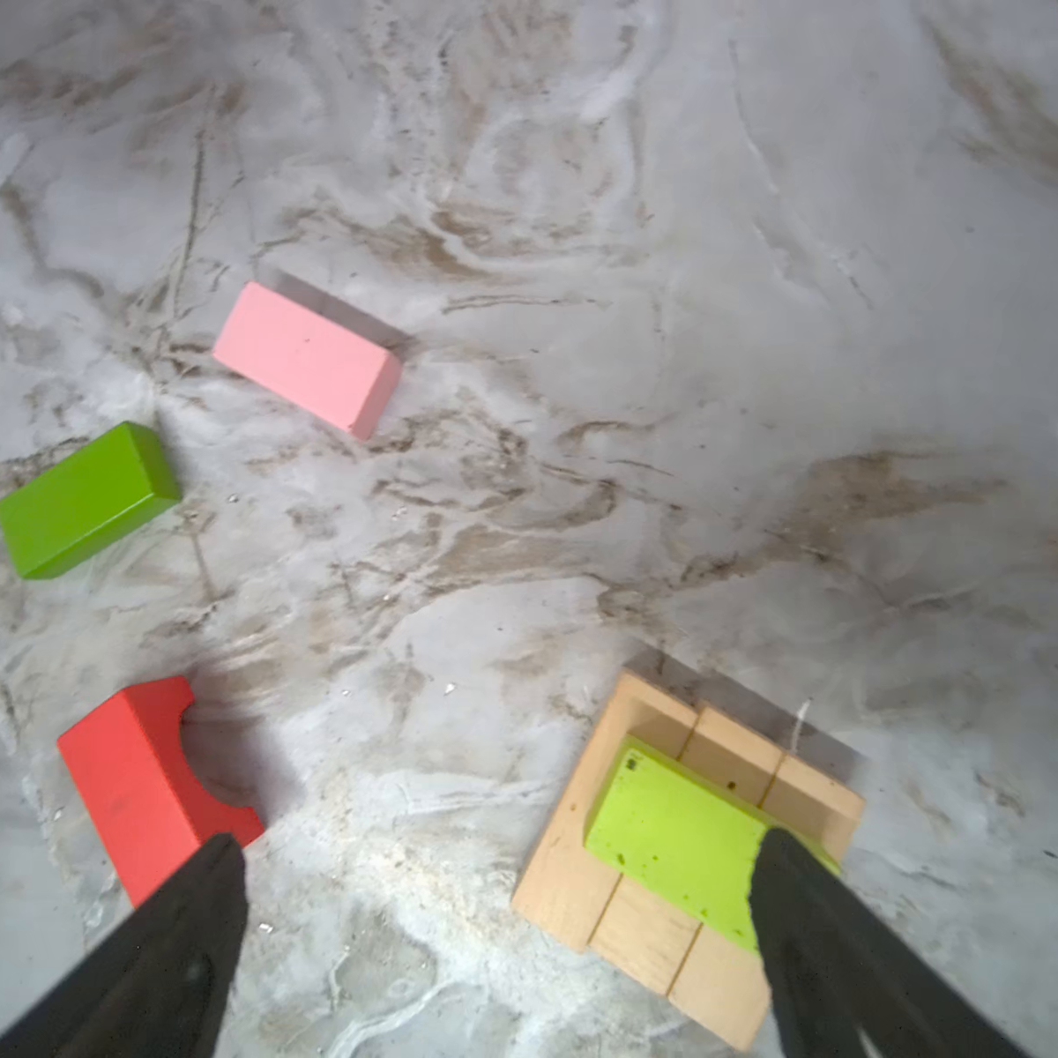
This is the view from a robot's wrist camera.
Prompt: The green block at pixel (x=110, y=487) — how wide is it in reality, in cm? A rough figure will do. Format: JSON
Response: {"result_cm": 3}

